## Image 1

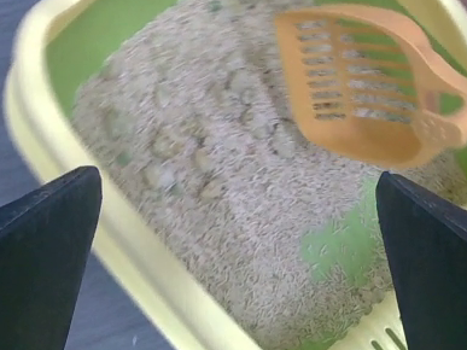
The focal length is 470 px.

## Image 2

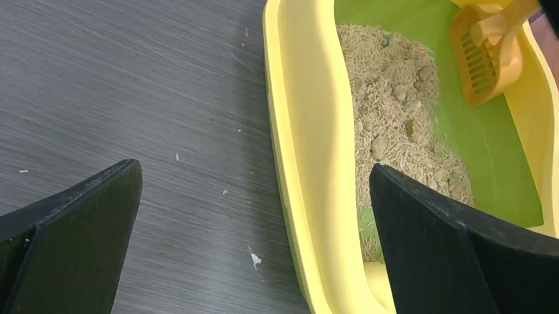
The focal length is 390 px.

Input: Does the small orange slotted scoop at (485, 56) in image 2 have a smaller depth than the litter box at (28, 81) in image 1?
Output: Nope
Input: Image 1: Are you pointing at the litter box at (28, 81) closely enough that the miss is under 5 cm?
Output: Nope
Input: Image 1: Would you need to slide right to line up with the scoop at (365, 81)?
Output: Yep
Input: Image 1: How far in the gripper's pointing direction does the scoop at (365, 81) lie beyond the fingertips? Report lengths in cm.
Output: 12.8 cm
